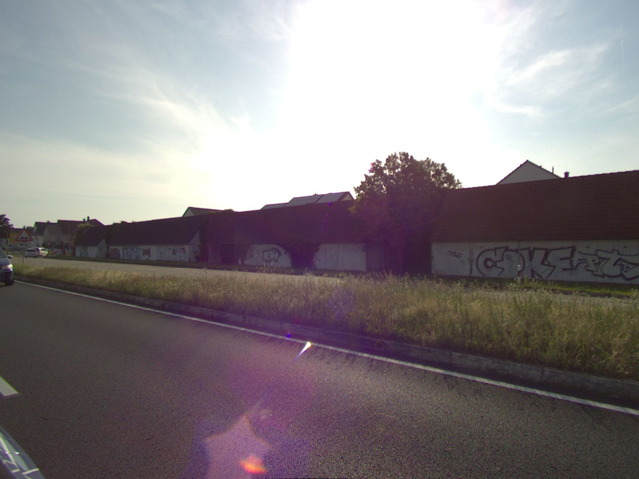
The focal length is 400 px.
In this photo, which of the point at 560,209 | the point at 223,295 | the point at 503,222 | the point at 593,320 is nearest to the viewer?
the point at 593,320

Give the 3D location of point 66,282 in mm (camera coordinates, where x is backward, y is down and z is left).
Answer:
(-14469, 1529, 9249)

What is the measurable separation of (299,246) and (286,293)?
2966 centimetres

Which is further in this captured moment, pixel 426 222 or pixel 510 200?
pixel 426 222

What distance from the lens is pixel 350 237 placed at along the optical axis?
34.8m

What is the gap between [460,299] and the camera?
23.7ft

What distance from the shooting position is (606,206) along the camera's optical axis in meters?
23.6

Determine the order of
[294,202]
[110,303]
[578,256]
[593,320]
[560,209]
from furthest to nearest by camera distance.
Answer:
[294,202] > [560,209] > [578,256] > [110,303] > [593,320]

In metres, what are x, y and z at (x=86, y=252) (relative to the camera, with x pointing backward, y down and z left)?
(-78.63, 2.43, 46.26)

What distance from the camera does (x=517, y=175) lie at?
43897 millimetres

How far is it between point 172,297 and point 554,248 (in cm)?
2297

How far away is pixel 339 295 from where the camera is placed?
24.1 feet

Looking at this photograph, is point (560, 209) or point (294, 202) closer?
point (560, 209)

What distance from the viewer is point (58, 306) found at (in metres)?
10.2

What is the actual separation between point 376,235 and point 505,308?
24.2 meters

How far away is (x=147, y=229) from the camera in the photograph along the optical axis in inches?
2570

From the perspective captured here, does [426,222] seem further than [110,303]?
Yes

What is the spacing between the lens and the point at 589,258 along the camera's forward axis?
23.0m

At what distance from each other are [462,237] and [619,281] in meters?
9.00

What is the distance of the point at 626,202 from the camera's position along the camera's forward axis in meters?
23.0

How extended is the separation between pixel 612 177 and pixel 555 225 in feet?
14.8

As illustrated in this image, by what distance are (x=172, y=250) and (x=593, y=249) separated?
49.0 m

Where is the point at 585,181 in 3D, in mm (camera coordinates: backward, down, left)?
(-25428, -3567, -16855)
